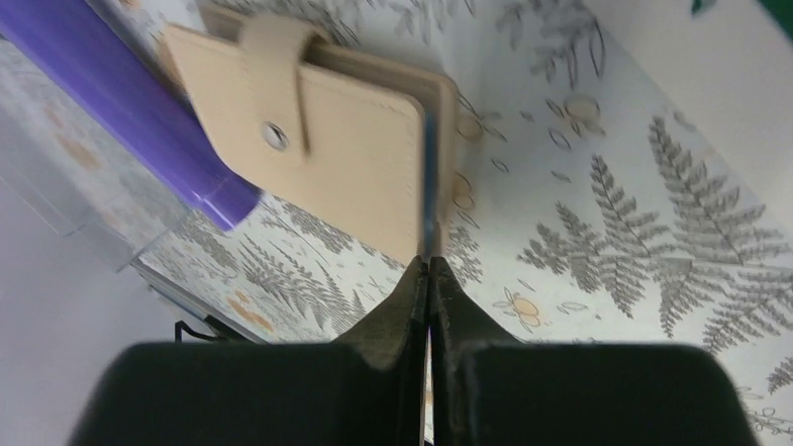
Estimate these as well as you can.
Considering only the image's vertical axis, to reach the purple plastic cylinder near <102, 83>, which way does the small tan folding card holder near <333, 154> need to move?

up

Which horizontal direction in the frame leads the edge-on blue credit card near <428, 188> to the purple plastic cylinder near <102, 83>?

left

To place the purple plastic cylinder near <102, 83> at the small tan folding card holder near <333, 154>, which direction across the image would it travel, left or right?

right

